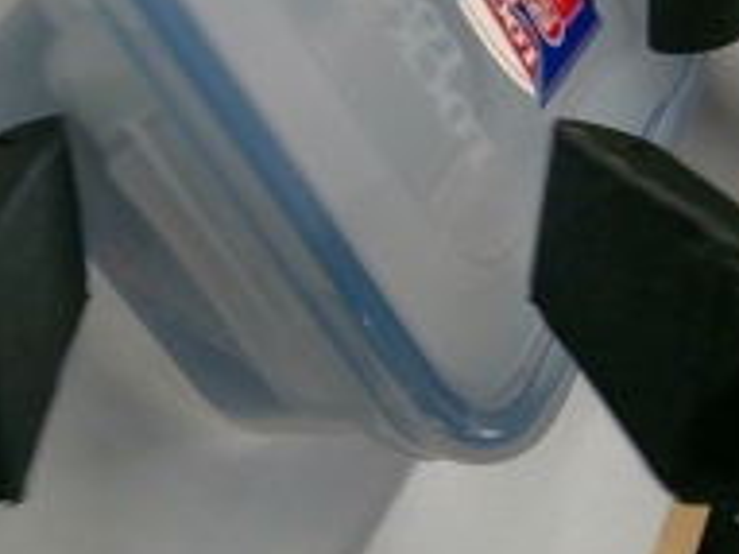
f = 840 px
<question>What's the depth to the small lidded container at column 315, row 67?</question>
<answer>The photo places the small lidded container at column 315, row 67 at a depth of 9.0 cm.</answer>
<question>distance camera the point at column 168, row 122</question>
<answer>In camera coordinates, the point at column 168, row 122 has a depth of 7.9 cm.</answer>
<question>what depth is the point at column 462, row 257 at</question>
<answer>The distance from the camera to the point at column 462, row 257 comes out to 11.1 cm.</answer>
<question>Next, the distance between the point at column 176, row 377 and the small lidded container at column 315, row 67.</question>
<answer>The direct distance between the point at column 176, row 377 and the small lidded container at column 315, row 67 works out to 6.1 cm.</answer>
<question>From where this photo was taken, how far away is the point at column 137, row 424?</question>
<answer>Seen from the camera, the point at column 137, row 424 lies at a depth of 12.5 cm.</answer>
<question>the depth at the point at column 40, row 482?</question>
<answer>The point at column 40, row 482 is at a depth of 11.3 cm.</answer>
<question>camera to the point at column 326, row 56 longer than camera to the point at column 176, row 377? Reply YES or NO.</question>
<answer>NO</answer>
